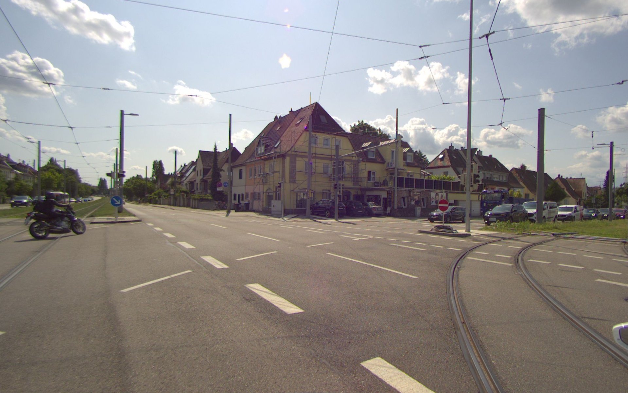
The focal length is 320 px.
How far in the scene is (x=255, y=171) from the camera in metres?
41.1

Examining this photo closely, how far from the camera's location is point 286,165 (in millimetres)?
34333

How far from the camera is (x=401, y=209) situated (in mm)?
35054

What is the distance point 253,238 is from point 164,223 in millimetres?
6594

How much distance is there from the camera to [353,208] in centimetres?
3190

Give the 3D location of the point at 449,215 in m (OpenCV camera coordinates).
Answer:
(11.84, 1.43, 28.57)

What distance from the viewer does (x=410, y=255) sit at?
8.40 metres

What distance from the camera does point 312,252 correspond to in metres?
8.16

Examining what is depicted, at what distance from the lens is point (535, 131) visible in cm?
2449

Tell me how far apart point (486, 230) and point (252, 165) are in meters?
31.4

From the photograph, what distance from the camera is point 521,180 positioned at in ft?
233

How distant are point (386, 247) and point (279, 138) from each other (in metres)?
30.9

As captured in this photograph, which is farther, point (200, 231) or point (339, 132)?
point (339, 132)

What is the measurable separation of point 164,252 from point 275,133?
115 ft

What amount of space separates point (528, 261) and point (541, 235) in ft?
28.7

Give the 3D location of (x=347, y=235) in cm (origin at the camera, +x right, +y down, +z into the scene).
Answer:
(118, 136, 1232)

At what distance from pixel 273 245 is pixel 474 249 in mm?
6119

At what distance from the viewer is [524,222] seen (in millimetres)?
20662

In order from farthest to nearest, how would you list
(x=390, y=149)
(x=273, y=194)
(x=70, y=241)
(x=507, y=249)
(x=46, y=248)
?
(x=390, y=149)
(x=273, y=194)
(x=507, y=249)
(x=70, y=241)
(x=46, y=248)

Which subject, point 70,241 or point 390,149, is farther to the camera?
point 390,149

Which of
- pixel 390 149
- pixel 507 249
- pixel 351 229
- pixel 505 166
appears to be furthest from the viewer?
pixel 505 166

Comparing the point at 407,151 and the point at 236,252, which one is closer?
the point at 236,252

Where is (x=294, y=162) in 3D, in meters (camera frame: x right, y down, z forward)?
(-2.37, -3.72, 34.79)
